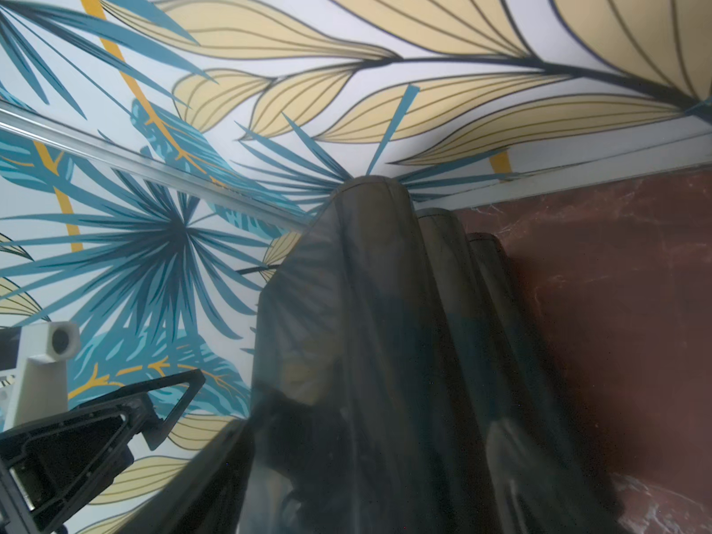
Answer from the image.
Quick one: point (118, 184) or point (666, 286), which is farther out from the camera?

point (118, 184)

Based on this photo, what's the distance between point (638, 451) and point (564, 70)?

about 234 millimetres

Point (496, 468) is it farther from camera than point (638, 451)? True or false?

false

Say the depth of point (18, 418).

about 236 millimetres

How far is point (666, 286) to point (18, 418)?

about 469 millimetres

